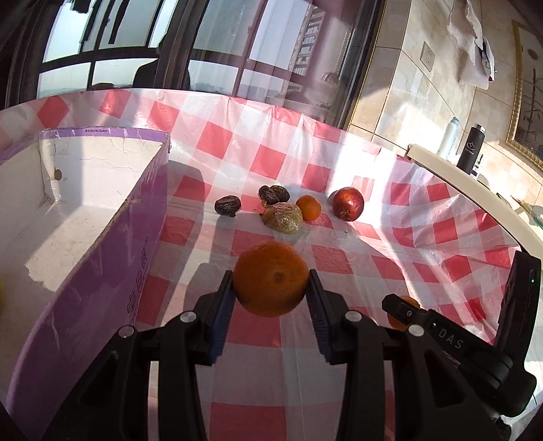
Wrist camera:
how far away is point column 146, row 226 from point column 322, row 140
[millimetres] -> 354
how far away is point column 148, row 102 from point column 447, row 227
[millimetres] -> 659
how far away is point column 386, row 347 from point column 406, row 219
[millimetres] -> 469
Tell me whether point column 406, row 219 is closer to the camera than point column 279, row 408. True or false? -> false
